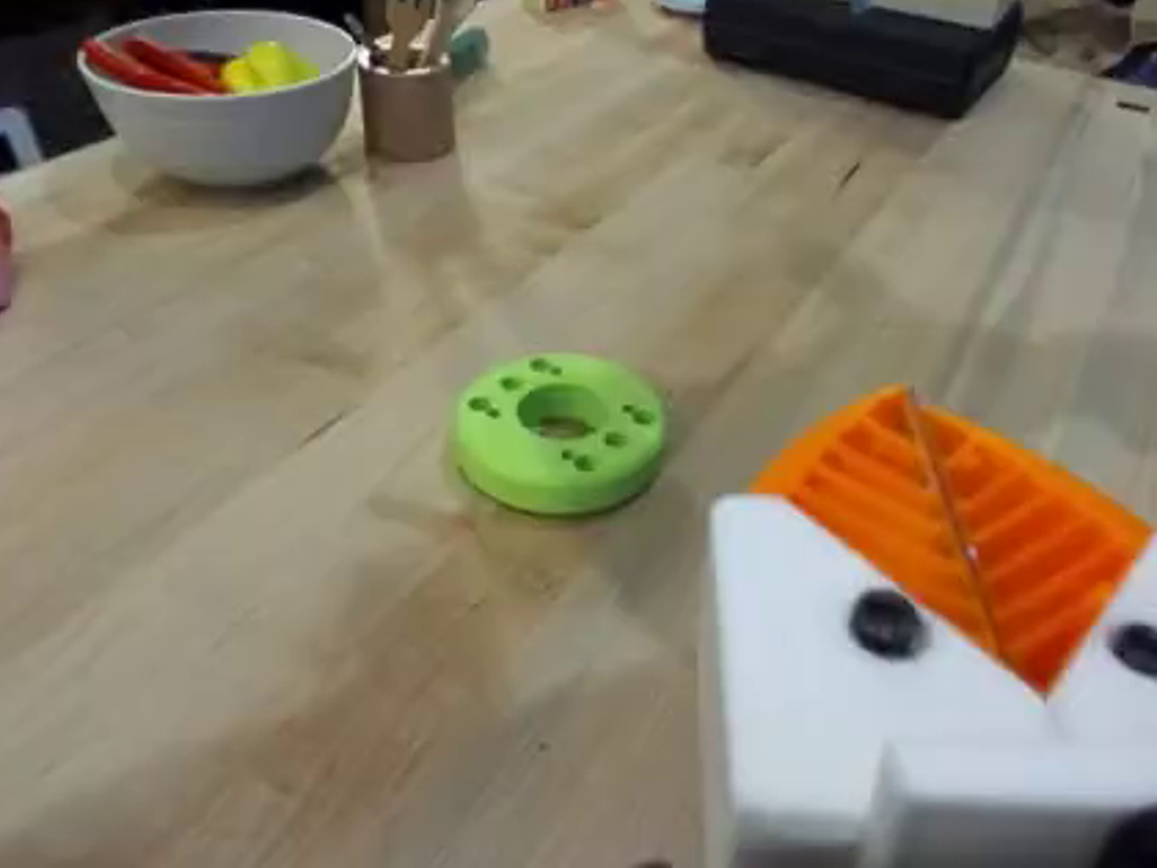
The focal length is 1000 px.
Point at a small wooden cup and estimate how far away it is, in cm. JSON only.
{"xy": [406, 97], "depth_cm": 62.4}
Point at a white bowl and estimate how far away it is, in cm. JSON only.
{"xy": [241, 139], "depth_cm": 55.5}
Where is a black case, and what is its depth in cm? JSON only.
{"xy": [921, 64], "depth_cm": 76.6}
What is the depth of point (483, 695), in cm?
33.1
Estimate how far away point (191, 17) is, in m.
0.642
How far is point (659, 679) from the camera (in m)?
0.341
